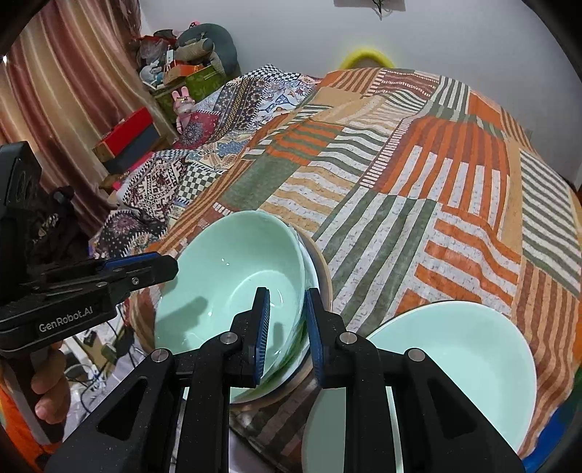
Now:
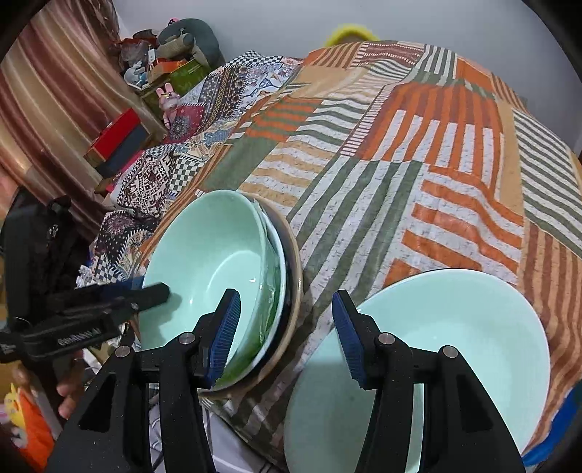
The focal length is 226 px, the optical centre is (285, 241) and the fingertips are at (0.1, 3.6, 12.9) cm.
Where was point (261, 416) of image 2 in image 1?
[276, 427]
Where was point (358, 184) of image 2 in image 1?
[377, 217]
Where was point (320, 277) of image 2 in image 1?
[338, 301]
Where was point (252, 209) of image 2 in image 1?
[289, 232]
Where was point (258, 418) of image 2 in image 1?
[272, 429]
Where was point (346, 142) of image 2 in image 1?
[365, 173]
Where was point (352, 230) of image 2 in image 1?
[370, 260]
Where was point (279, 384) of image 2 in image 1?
[296, 398]
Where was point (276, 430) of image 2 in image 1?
[291, 440]
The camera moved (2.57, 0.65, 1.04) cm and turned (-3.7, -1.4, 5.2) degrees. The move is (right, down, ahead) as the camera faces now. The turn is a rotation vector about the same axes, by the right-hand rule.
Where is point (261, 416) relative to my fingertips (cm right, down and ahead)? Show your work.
Same point in image 1: (276, 427)
Lens distortion: too large to triangulate
Depth: about 12.6 cm
Right of the camera: about -1.7 cm
Down from the camera: about 12.6 cm
Offset = (right, down, depth) - fingertips = (-1.7, 12.6, 12.6) - (0.1, 3.6, 12.9) = (-1.8, 9.0, -0.3) cm
Between the fingers? no
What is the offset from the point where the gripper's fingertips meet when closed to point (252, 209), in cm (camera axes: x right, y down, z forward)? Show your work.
Same point in image 1: (289, 232)
Lens distortion: small
Corrected for the turn = (289, 232) rotated by (3.7, 1.4, -5.2) degrees = (293, 217)
Disparity in x = 293 - 252 = 41 px
Pixels from centre = 293 - 285 = 8 px
Depth = (focal length * move right - pixels from centre * move ahead) / disparity = (226 * 2.57 - 8 * 1.04) / 41 = (580.82 - 8.32) / 41 = 572.5 / 41 = 14.0 cm
Right of the camera = (x - centre x) * depth / focal length = (252 - 285) * 14.0 / 226 = -2.0 cm
Down from the camera = (y - centre y) * depth / focal length = (209 - 241) * 14.0 / 226 = -2.0 cm
Offset = (right, down, depth) - fingertips = (-2.0, -2.0, 14.0) - (0.1, 3.6, 12.9) = (-2.1, -5.6, 1.1) cm
Between the fingers? no
